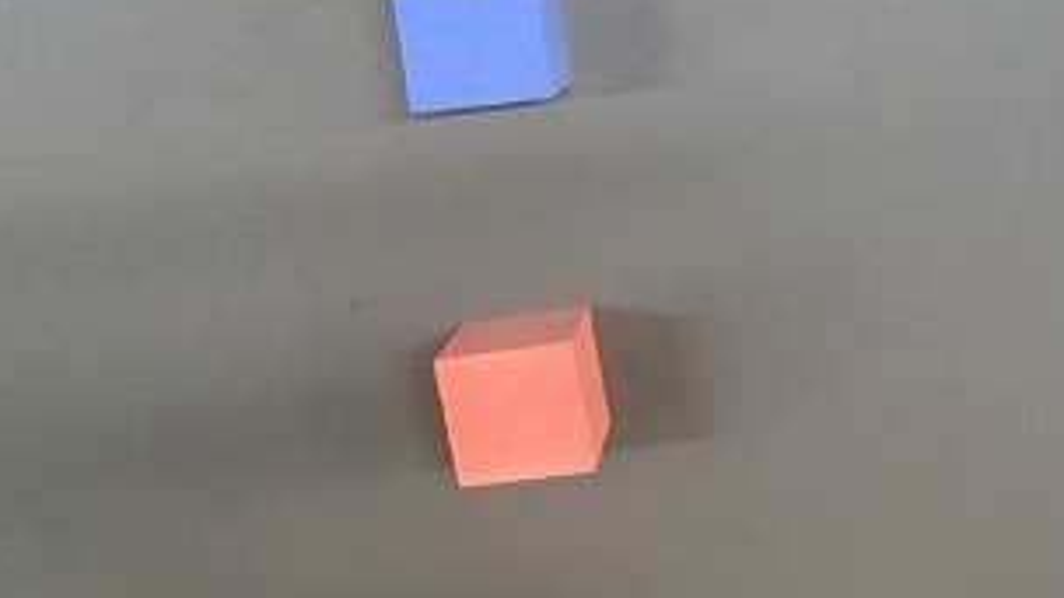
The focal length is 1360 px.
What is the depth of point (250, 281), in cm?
64.7
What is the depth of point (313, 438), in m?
0.663
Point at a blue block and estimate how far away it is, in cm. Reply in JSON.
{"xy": [474, 19], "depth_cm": 54.9}
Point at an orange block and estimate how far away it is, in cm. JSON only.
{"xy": [523, 379], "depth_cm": 58.6}
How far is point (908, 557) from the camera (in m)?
0.656
